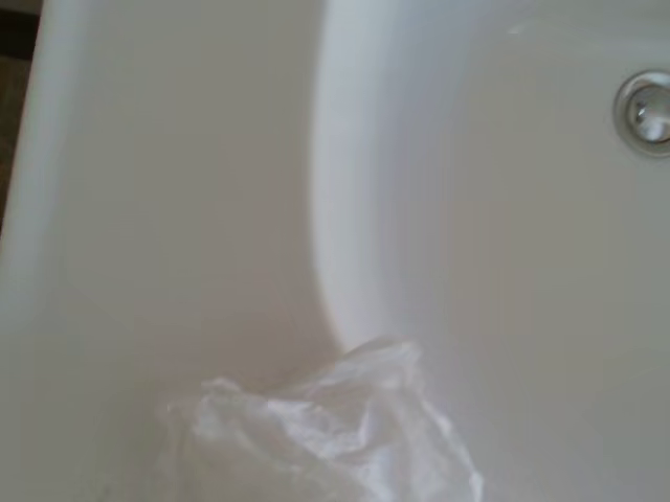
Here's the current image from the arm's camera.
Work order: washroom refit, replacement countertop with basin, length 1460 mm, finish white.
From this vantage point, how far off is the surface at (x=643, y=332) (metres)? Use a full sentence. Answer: Measured from the camera, the surface at (x=643, y=332) is 0.375 m away.
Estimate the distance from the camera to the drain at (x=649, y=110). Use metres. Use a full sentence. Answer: The range from the camera to the drain at (x=649, y=110) is 0.374 m.
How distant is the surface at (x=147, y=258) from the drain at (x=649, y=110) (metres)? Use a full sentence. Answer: The distance from the drain at (x=649, y=110) to the surface at (x=147, y=258) is 0.297 m.
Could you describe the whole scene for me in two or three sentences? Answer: The view looks down at a smooth white basin with a curved edge and a flat white surface beside it. A shiny round drain is on the right, and some crinkled, see-through whitish material lies along the bottom. The picture is a little blurry, with a dark area just visible in the upper left corner.
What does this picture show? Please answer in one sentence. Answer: It shows a close view of a white sink with a round metal drain and a crumpled, translucent plastic-like sheet at the bottom of the picture.
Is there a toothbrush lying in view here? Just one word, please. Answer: No
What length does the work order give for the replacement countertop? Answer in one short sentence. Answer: The work order gives a length of 1460 mm.
